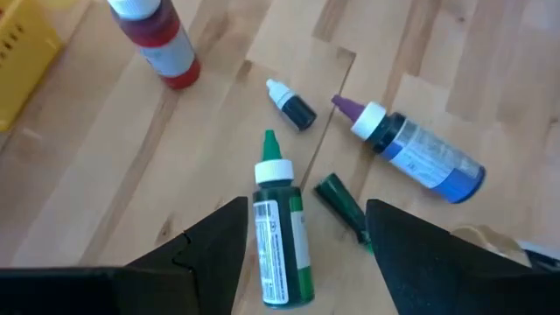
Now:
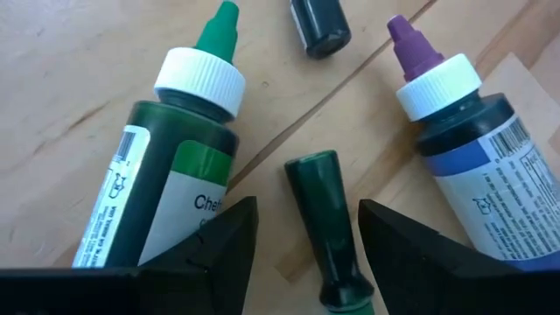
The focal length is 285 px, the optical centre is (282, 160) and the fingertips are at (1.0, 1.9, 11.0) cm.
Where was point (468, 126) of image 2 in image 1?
[388, 133]
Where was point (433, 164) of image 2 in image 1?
[384, 156]
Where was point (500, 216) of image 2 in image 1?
[421, 168]
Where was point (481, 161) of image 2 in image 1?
[399, 148]
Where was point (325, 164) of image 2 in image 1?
[332, 181]
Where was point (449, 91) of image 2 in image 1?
[373, 122]
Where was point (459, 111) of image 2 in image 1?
[382, 127]
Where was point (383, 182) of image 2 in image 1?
[366, 172]
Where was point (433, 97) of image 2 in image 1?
[368, 127]
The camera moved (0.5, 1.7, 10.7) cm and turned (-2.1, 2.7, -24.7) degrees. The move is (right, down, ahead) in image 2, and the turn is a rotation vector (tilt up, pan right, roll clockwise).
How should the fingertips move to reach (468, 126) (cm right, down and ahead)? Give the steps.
Match in image 1: (388, 133)
Lens distortion: small
Without the rotation = (388, 133) rotated by (2.1, -2.7, 24.7) degrees = (377, 167)
Disparity in x = 377 - 468 = -91 px
Pixels from centre = 377 - 282 = 95 px
Depth = (focal length * move right - pixels from centre * move ahead) / disparity = (285 * 0.5 - 95 * 10.7) / (-91) = (142.5 - 1016.5) / (-91) = -874 / (-91) = 9.6 cm
Right of the camera = (x - centre x) * depth / focal length = (468 - 282) * 9.6 / 285 = 6.3 cm
Down from the camera = (y - centre y) * depth / focal length = (126 - 160) * 9.6 / 285 = -1.1 cm
Offset = (right, down, depth) - fingertips = (6.3, -1.1, 9.6) - (1.0, 1.9, 11.0) = (5.3, -3.0, -1.4) cm
Is that point where the fingertips would close? no
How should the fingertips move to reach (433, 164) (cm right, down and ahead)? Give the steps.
Match in image 1: (384, 156)
Lens distortion: small
Without the rotation = (384, 156) rotated by (2.1, -2.7, 24.7) degrees = (364, 185)
Disparity in x = 364 - 433 = -69 px
Pixels from centre = 364 - 282 = 82 px
Depth = (focal length * move right - pixels from centre * move ahead) / disparity = (285 * 0.5 - 82 * 10.7) / (-69) = (142.5 - 877.4) / (-69) = -734.9 / (-69) = 10.7 cm
Right of the camera = (x - centre x) * depth / focal length = (433 - 282) * 10.7 / 285 = 5.7 cm
Down from the camera = (y - centre y) * depth / focal length = (164 - 160) * 10.7 / 285 = 0.2 cm
Offset = (right, down, depth) - fingertips = (5.7, 0.2, 10.7) - (1.0, 1.9, 11.0) = (4.7, -1.7, -0.3) cm
Is that point where the fingertips would close? maybe
